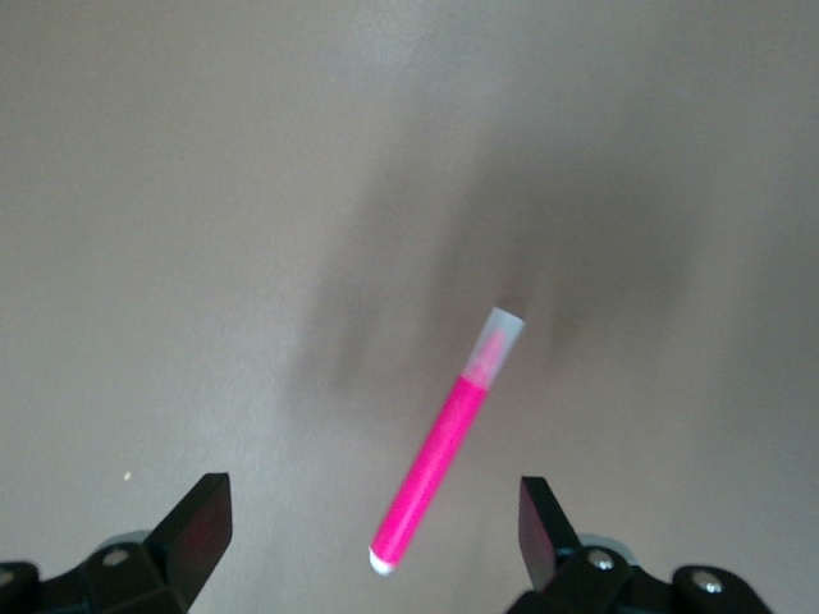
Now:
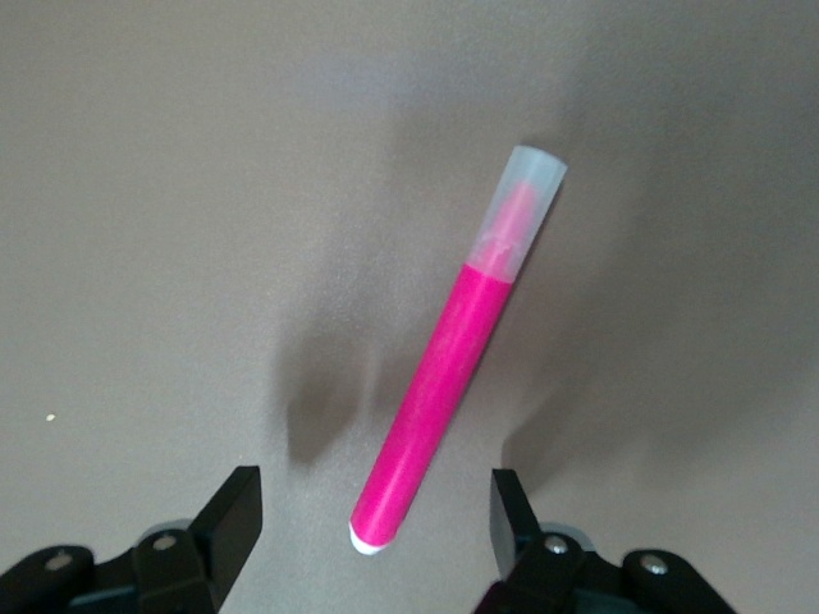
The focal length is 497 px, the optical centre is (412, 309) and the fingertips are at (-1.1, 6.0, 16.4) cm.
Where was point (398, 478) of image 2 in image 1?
[413, 511]
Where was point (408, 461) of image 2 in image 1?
[421, 503]
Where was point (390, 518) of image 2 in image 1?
[405, 542]
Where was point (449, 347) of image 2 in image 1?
[450, 429]
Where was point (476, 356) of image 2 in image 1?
[466, 435]
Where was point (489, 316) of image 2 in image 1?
[475, 410]
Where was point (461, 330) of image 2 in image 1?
[458, 419]
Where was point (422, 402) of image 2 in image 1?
[430, 463]
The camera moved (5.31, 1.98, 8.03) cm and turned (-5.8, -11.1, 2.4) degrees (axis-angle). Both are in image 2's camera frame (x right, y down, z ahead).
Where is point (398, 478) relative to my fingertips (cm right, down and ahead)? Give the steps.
Same point in image 1: (413, 511)
Lens distortion: small
Corrected for the turn = (413, 511) rotated by (5.8, 11.1, -2.4) degrees = (516, 456)
Shift in x = 516 - 398 = 118 px
Pixels from centre = 516 - 412 = 104 px
Depth = (focal length * move right - pixels from centre * move ahead) / shift = (497 * 5.31 - 104 * 8.03) / 118 = (2639.07 - 835.12) / 118 = 1803.95 / 118 = 15.3 cm
Right of the camera = (x - centre x) * depth / focal length = (398 - 412) * 15.3 / 497 = -0.4 cm
Down from the camera = (y - centre y) * depth / focal length = (478 - 309) * 15.3 / 497 = 5.2 cm
Offset = (right, down, depth) - fingertips = (-0.4, 5.2, 15.3) - (-1.1, 6.0, 16.4) = (0.7, -0.8, -1.1) cm
Between the fingers? yes
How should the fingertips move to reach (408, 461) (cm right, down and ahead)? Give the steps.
Same point in image 1: (421, 503)
Lens distortion: small
Corrected for the turn = (421, 503) rotated by (5.8, 11.1, -2.4) degrees = (524, 448)
Shift in x = 524 - 408 = 116 px
Pixels from centre = 524 - 412 = 112 px
Depth = (focal length * move right - pixels from centre * move ahead) / shift = (497 * 5.31 - 112 * 8.03) / 116 = (2639.07 - 899.36) / 116 = 1739.71 / 116 = 15.0 cm
Right of the camera = (x - centre x) * depth / focal length = (408 - 412) * 15.0 / 497 = -0.1 cm
Down from the camera = (y - centre y) * depth / focal length = (461 - 309) * 15.0 / 497 = 4.6 cm
Offset = (right, down, depth) - fingertips = (-0.1, 4.6, 15.0) - (-1.1, 6.0, 16.4) = (1.0, -1.4, -1.4) cm
Between the fingers? maybe
